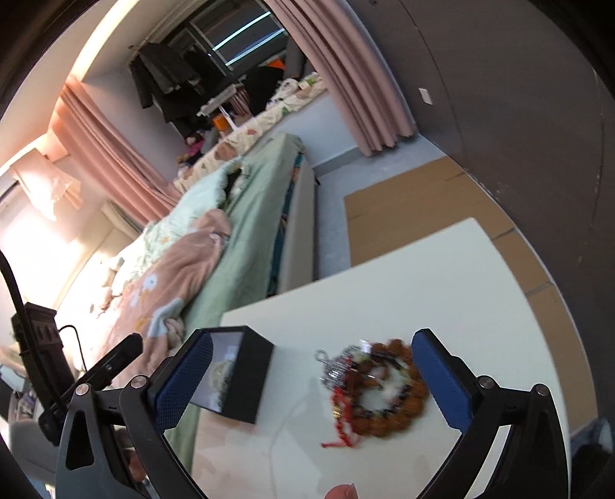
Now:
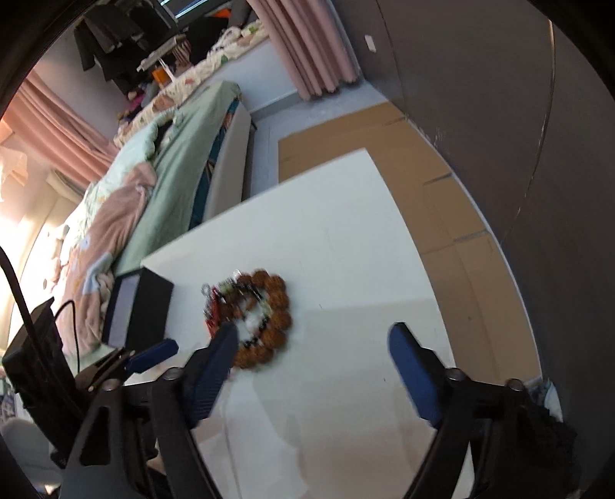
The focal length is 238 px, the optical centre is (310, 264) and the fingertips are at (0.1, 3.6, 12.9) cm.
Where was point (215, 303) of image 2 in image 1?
[349, 372]
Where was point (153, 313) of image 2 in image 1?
[253, 375]
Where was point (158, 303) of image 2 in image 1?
[258, 365]
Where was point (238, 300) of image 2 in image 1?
[372, 369]
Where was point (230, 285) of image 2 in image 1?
[367, 355]
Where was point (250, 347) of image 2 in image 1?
[387, 416]
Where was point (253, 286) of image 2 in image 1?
[391, 356]
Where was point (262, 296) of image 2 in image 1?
[401, 366]
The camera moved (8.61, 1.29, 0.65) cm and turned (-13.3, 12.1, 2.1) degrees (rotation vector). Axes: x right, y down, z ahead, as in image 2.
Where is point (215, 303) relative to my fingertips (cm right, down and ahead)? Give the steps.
Match in image 1: (349, 372)
Lens distortion: too large to triangulate
Depth by eye ≈ 21.7 cm
Right of the camera ≈ -9.3 cm
Down from the camera ≈ 3.8 cm
From the fingertips = (right, down, depth) - fingertips = (-9.3, 3.8, 21.7) - (0.1, 3.6, 12.9) = (-9.4, 0.2, 8.8) cm
Is that point where the fingertips would close? no
